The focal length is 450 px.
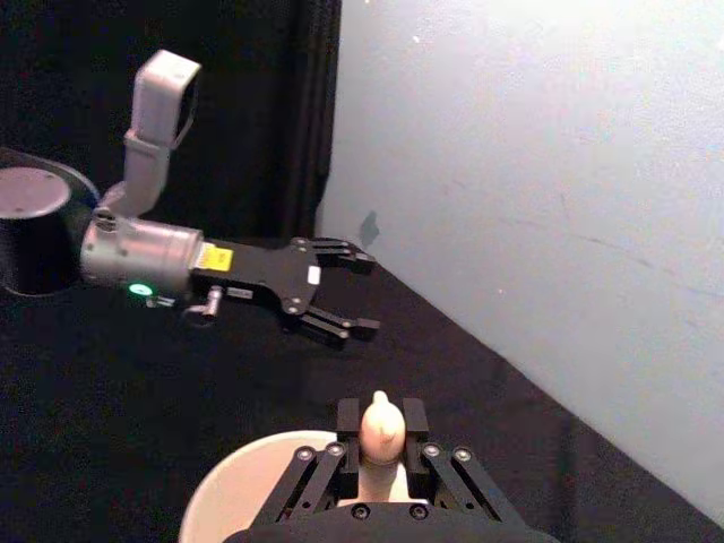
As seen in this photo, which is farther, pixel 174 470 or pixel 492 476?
pixel 492 476

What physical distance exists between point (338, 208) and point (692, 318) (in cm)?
68.3

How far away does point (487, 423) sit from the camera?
1.401 feet

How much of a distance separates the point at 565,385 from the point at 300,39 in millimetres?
797

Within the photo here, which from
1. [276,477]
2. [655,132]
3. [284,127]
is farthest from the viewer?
[284,127]

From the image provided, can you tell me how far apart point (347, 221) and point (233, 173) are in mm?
263

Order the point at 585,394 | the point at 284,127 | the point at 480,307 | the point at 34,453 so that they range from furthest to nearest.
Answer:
the point at 284,127
the point at 480,307
the point at 585,394
the point at 34,453

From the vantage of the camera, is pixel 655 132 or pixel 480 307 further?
pixel 480 307

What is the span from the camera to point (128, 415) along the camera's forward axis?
0.37m

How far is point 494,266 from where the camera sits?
0.57 metres

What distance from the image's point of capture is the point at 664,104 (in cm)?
38.3

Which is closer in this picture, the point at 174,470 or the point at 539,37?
the point at 174,470

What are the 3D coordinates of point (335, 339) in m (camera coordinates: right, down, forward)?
(-0.018, 0.051, 0.335)

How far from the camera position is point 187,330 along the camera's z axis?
503 mm

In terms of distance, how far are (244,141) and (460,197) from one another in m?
0.52

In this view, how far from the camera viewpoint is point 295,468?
0.13m

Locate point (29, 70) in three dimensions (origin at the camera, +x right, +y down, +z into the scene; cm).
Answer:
(-54.2, -33.1, 72.5)

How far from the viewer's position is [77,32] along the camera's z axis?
0.73m

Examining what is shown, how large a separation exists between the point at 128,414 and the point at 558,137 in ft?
1.63

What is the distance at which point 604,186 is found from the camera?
0.43 m

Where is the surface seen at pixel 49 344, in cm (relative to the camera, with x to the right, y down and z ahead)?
(-30.7, 7.2, 43.6)

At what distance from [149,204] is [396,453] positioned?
0.24 metres

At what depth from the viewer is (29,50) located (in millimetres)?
716
